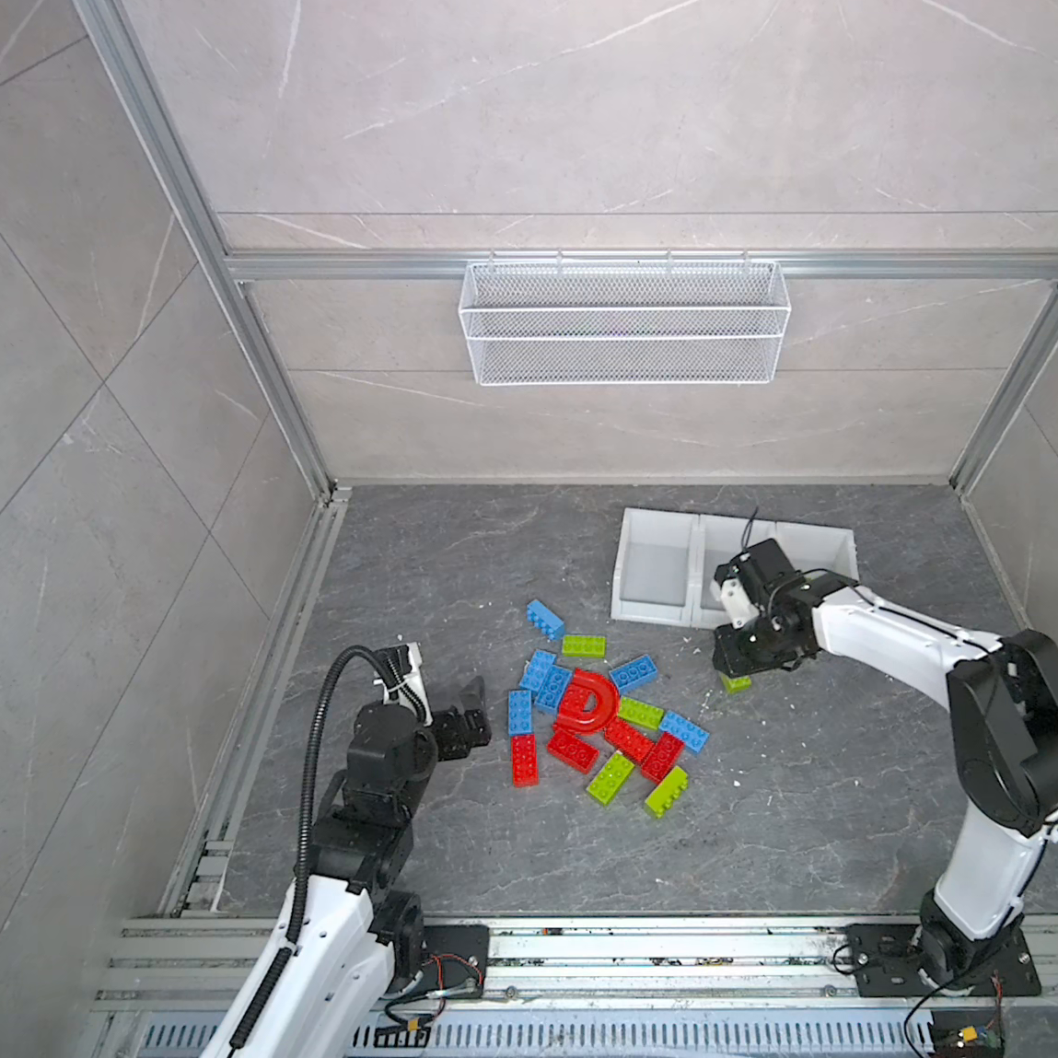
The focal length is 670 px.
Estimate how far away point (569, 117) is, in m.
0.80
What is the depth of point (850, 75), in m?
0.77
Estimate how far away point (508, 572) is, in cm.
110.4
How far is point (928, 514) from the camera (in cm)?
119.9
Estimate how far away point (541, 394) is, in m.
1.12
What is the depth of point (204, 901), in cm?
80.9
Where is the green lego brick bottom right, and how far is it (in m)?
(668, 791), 0.848 m
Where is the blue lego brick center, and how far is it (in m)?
(636, 673), 0.965 m
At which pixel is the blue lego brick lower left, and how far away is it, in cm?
(518, 703), 93.5 cm
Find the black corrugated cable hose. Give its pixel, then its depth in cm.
(294, 906), 53.0 cm
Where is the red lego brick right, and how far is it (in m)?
(665, 752), 0.896 m
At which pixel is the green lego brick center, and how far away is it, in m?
(636, 711), 0.937 m
